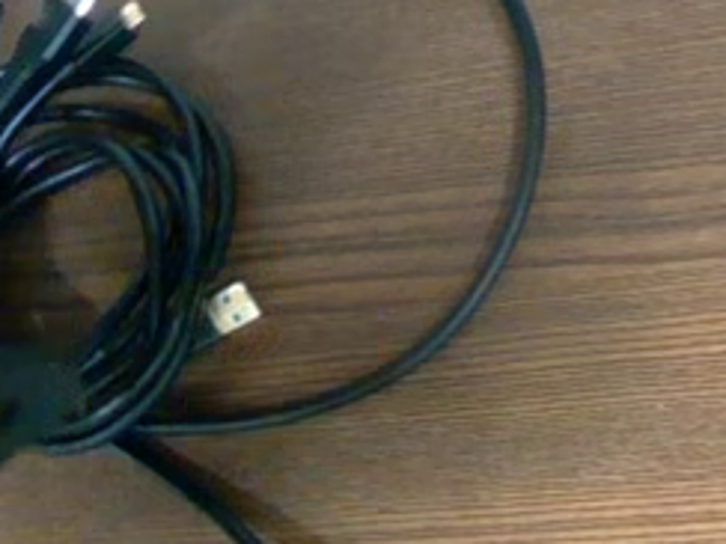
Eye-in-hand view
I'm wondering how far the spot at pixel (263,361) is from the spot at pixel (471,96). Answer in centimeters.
10.4 cm or so.

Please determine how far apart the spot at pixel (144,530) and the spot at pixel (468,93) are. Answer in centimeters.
Around 16.5 cm, point to point.

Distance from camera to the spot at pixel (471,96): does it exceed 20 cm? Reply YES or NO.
YES

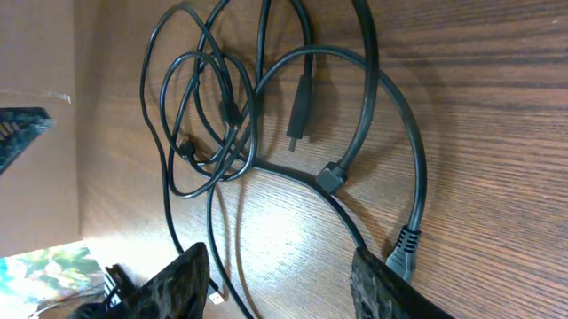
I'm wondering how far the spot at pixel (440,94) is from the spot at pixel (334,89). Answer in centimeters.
6.5 cm or so.

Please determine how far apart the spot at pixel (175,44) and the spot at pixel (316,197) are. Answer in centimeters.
Around 26.7 cm, point to point.

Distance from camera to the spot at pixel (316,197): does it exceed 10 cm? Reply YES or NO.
YES

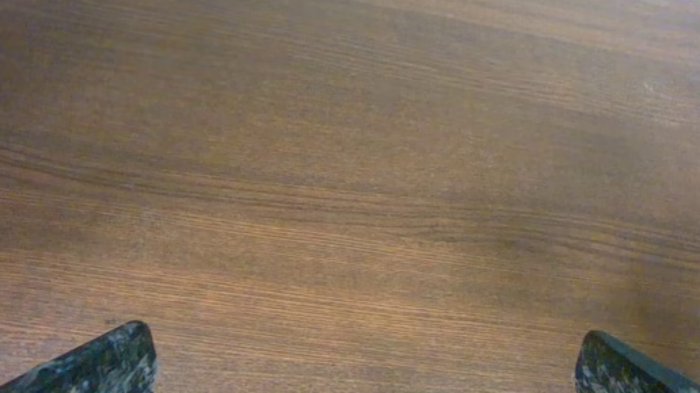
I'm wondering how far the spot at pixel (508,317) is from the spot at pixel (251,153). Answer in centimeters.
24.1 cm or so.

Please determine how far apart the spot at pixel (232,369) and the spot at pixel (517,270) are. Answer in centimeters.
Around 22.4 cm, point to point.

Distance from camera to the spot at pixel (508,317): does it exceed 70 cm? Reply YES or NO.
NO

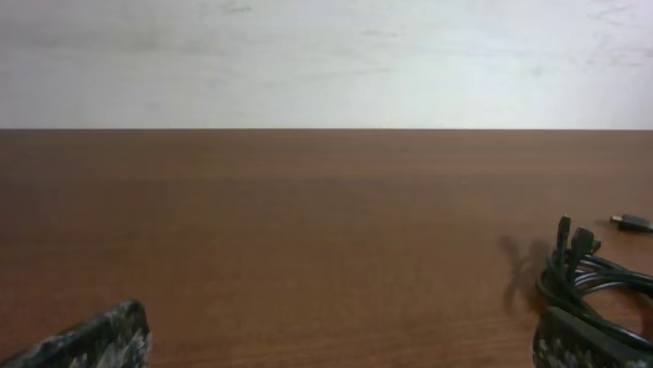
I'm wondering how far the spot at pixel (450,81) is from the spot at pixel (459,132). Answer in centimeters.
8.4 cm or so.

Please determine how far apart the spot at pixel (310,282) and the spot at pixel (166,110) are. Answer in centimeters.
Around 38.8 cm, point to point.

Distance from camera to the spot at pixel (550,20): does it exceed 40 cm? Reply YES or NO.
YES

